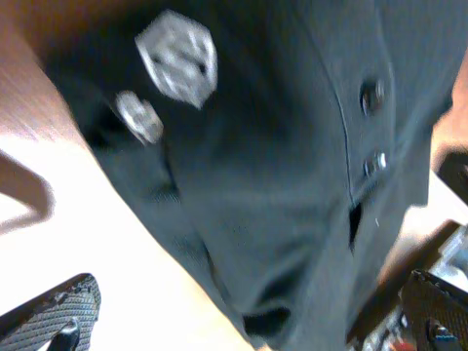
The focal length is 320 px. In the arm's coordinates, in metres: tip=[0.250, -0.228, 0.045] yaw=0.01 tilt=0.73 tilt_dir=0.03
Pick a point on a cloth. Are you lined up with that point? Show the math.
Cloth: pixel (253, 194)
Where the gripper would land if it went straight down: (178, 227)
Error right in the image ≈ 0.022 m
Error up in the image ≈ 0.015 m
Image right, in the arm's axes = (cos(yaw), sin(yaw)) = (cos(0.01), sin(0.01)) = (1.000, 0.010)
Image up, in the arm's axes = (-sin(yaw), cos(yaw)) = (-0.010, 1.000)
Move = error right * image right + error up * image up = 0.022 * (1.000, 0.010) + 0.015 * (-0.010, 1.000) = (0.022, 0.015) m
Goal = tip + move = (0.250, -0.228) + (0.022, 0.015) = (0.272, -0.213) m
Length of the move = sqrt(0.022^2 + 0.015^2) = 0.027 m
Lined up (within 0.02 m)? 0.027 >= 0.02, so no
